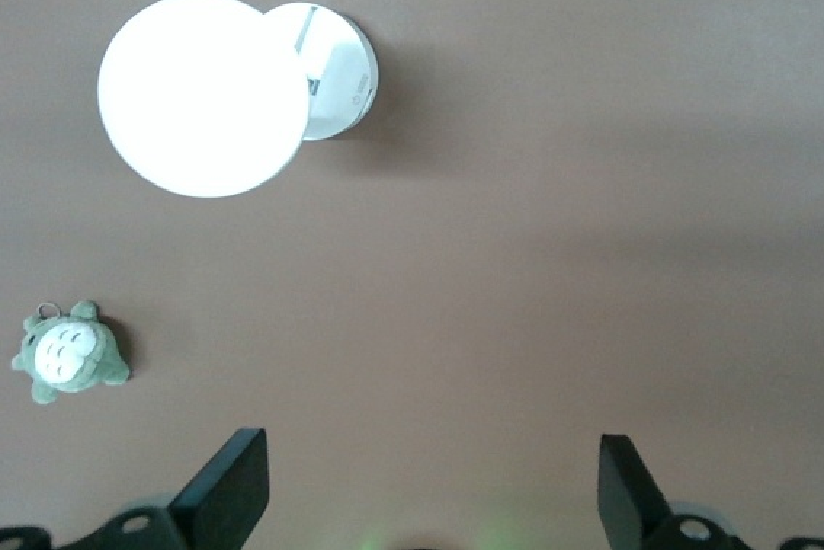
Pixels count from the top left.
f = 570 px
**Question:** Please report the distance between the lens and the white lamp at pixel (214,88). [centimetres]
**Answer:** 32.0 cm

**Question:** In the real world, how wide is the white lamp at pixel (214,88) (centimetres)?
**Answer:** 10.9 cm

